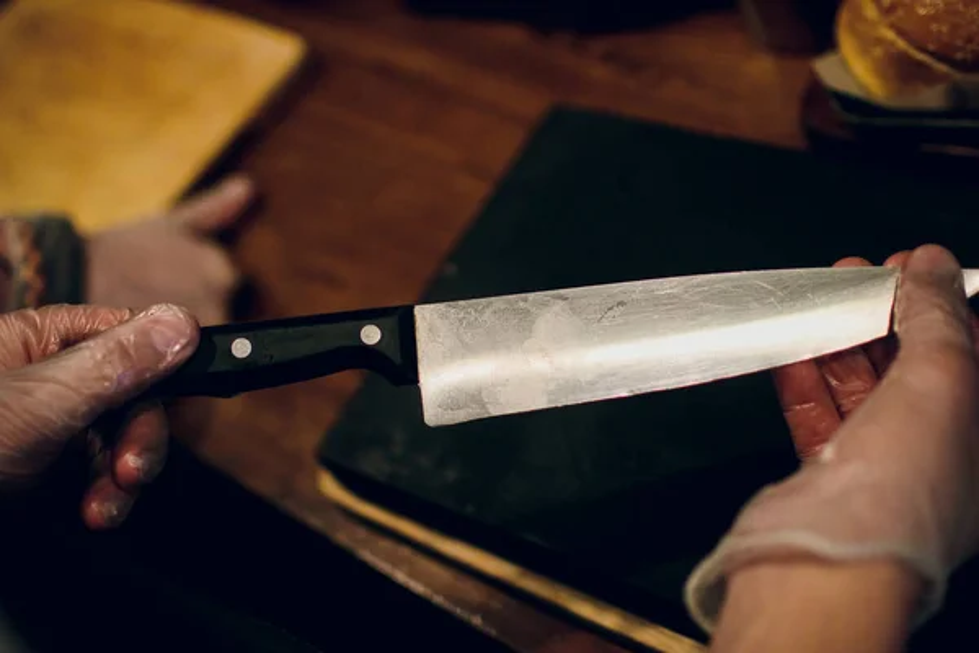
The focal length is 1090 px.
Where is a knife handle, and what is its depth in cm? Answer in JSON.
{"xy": [297, 353], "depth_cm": 38.3}
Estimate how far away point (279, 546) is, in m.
0.443
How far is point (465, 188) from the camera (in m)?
0.546
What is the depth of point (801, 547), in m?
0.315
